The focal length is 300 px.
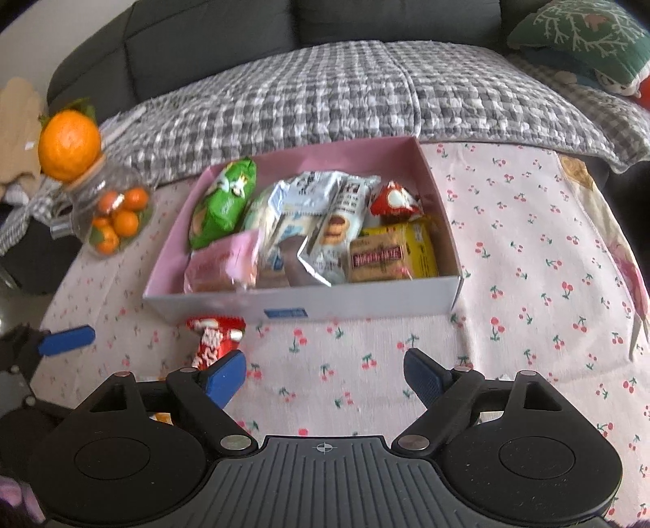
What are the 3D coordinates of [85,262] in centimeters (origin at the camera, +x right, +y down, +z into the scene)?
(-38.2, -2.8, 37.1)

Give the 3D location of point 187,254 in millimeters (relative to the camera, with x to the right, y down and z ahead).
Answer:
(-143, -27, 291)

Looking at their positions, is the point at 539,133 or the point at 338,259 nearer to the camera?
the point at 338,259

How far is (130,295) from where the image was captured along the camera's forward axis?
30.3 centimetres

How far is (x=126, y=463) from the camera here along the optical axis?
0.043 metres

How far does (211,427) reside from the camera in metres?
0.061

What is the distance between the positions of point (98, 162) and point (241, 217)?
228 millimetres

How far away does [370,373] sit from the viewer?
200 millimetres

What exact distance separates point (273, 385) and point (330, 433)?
0.054m

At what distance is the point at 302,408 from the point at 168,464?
0.157 meters

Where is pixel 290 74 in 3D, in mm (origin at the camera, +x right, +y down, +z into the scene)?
(-64, -373, 454)

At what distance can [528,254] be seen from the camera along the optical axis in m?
0.230

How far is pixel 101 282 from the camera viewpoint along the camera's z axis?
33.3 centimetres

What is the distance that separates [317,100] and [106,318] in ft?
1.254

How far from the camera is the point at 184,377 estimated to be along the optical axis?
0.084m

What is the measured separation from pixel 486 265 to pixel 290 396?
0.190m

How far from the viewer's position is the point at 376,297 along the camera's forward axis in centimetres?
20.1

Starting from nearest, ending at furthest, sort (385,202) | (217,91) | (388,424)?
1. (388,424)
2. (385,202)
3. (217,91)

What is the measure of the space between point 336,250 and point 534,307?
0.551ft

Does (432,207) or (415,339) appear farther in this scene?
(432,207)

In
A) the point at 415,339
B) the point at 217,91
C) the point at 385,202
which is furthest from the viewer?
the point at 217,91

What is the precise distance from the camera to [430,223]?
0.785 ft

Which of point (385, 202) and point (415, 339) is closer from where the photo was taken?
point (415, 339)
